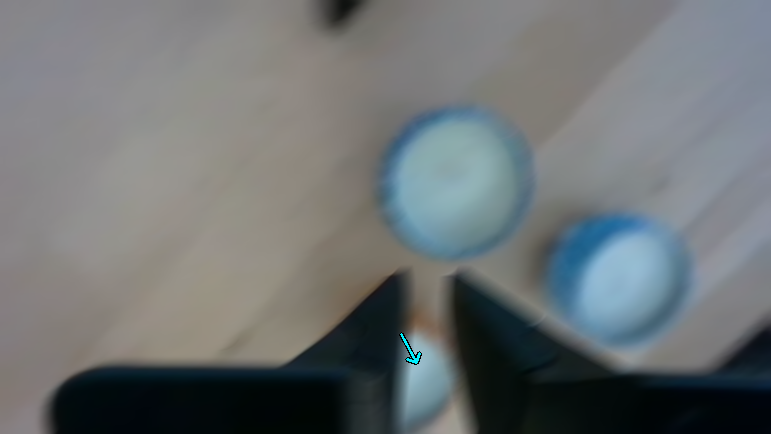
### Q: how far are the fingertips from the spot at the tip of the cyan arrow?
roughly 74 mm

